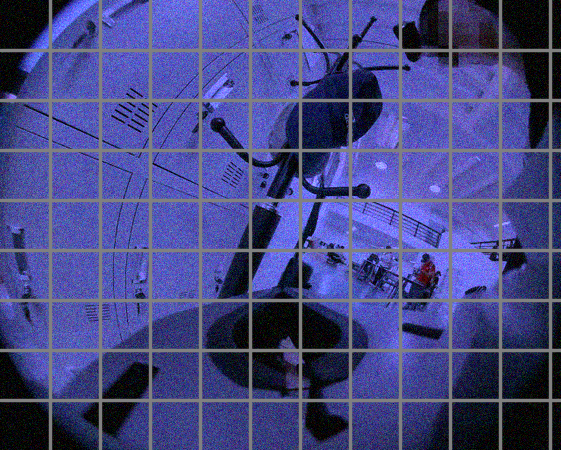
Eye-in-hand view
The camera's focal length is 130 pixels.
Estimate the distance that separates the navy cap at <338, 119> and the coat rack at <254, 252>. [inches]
~9.7 inches

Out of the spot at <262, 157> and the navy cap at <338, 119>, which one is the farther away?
The spot at <262, 157>

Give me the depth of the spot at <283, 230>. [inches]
~30.4 inches

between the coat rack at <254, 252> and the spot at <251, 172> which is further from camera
The spot at <251, 172>

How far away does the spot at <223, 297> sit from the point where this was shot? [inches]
~8.4 inches

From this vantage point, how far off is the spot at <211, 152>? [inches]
~11.1 inches

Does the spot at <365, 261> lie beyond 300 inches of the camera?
No

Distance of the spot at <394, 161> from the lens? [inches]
~150.9 inches

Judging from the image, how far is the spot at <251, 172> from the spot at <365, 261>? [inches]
~195.6 inches

